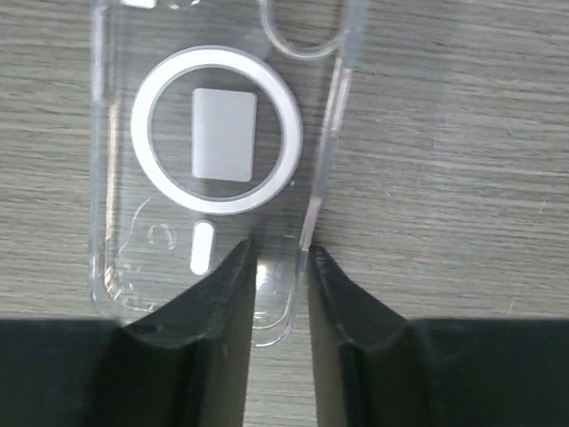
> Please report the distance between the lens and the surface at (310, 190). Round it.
roughly 14 cm
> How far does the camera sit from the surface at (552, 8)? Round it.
roughly 12 cm
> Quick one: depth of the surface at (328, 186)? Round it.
roughly 14 cm
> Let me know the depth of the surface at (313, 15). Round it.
roughly 12 cm
